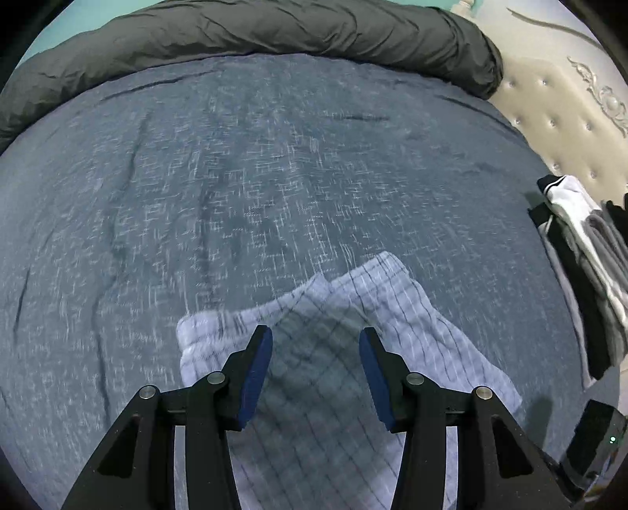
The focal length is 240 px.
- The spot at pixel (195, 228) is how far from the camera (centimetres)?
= 18.5
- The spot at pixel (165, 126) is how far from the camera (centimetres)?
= 23.9
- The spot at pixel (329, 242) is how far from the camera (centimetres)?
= 20.5
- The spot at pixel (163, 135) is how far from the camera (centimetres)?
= 23.1
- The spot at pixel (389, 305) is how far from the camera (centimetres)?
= 18.2
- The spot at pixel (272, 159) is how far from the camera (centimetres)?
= 23.8
